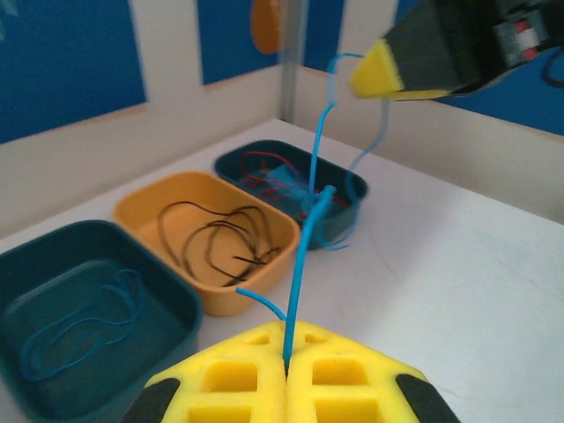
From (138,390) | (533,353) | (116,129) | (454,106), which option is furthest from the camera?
(454,106)

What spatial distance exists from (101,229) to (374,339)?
364 millimetres

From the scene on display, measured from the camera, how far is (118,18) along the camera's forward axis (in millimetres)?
513

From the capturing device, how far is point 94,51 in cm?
50.5

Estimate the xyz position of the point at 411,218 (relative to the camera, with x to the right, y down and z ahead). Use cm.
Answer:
(22.1, 1.4, 59.1)

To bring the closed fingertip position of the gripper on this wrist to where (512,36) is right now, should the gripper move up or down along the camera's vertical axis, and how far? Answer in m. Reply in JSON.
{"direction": "up", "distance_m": 0.124}

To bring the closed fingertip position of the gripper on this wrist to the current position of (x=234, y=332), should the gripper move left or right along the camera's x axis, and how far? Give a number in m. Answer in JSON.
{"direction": "left", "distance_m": 0.056}

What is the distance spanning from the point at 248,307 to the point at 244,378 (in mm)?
362

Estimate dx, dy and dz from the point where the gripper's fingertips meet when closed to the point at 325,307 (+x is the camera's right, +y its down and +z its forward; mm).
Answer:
(52, 85, 340)

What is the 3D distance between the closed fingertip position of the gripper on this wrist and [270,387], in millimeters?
33

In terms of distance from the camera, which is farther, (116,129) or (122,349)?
(116,129)

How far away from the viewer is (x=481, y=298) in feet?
1.506

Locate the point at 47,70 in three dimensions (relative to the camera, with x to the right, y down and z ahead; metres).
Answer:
(-0.321, -0.192, 0.467)

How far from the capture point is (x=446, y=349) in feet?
1.297

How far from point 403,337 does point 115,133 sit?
53.9 centimetres

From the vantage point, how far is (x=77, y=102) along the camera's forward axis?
515 millimetres

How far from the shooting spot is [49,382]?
1.108 feet

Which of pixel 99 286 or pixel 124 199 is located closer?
pixel 99 286

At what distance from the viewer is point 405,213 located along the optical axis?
1.974 feet

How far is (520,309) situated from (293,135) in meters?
0.567

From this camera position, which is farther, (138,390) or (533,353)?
(533,353)

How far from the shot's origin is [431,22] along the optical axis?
203 mm

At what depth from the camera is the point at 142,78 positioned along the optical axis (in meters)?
0.583

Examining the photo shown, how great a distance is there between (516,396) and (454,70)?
0.346 meters

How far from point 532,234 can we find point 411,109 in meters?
0.339

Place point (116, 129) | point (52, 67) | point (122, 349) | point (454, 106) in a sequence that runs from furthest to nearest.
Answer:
point (454, 106) > point (116, 129) > point (52, 67) > point (122, 349)

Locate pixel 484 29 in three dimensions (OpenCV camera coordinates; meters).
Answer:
(0.112, -0.101, 0.190)
